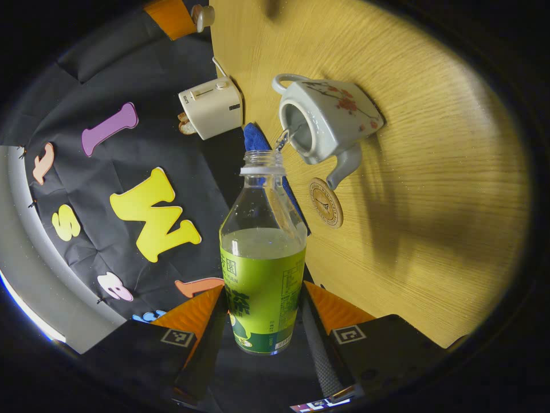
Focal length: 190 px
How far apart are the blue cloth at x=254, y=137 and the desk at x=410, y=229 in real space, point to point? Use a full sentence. The 3D distance between the blue cloth at x=254, y=137 and the desk at x=410, y=229 comes to 418 millimeters.
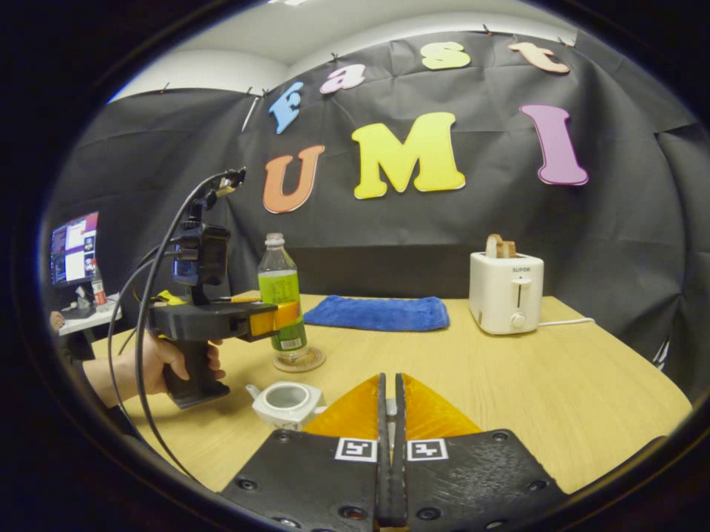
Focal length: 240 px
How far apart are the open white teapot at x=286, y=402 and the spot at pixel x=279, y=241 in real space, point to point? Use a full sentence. The 3D distance between the open white teapot at x=286, y=402 and the spot at pixel x=279, y=241 comes to 229 millimeters.
